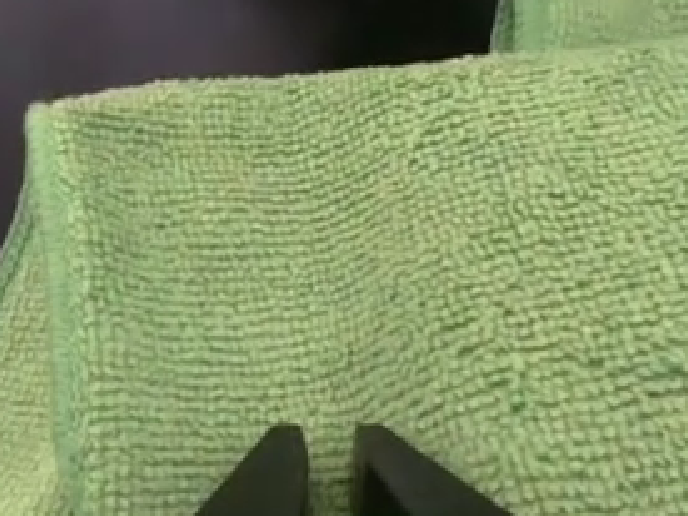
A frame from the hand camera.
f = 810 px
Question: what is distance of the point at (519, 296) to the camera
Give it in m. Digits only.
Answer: 0.131

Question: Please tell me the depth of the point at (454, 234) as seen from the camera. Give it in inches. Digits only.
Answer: 5.4

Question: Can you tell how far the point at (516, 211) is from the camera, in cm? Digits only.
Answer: 13.9

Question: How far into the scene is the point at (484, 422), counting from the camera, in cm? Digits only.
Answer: 11.9

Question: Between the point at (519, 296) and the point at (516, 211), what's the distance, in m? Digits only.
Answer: 0.016

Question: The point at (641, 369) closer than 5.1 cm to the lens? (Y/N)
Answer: N.

